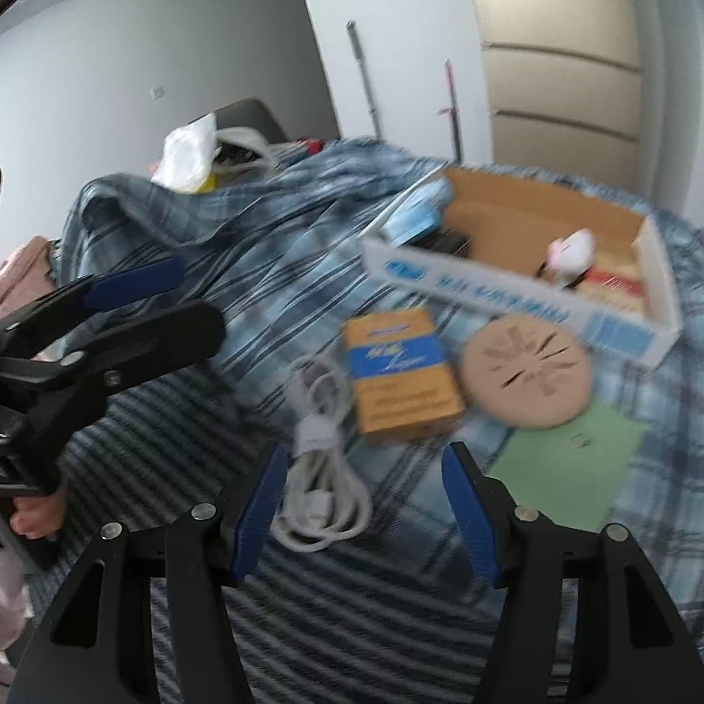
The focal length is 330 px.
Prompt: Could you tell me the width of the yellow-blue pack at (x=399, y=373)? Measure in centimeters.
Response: approximately 5.6 centimeters

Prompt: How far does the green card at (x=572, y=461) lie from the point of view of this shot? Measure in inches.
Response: approximately 5.7 inches

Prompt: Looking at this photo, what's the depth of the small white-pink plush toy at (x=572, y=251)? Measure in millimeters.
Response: approximately 190 millimeters

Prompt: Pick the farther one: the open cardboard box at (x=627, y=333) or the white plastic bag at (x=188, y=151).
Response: the white plastic bag

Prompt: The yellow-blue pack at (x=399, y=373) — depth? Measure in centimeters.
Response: approximately 18.5 centimeters

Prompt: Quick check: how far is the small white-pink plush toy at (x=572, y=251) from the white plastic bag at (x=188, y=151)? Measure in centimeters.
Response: approximately 49.5 centimeters

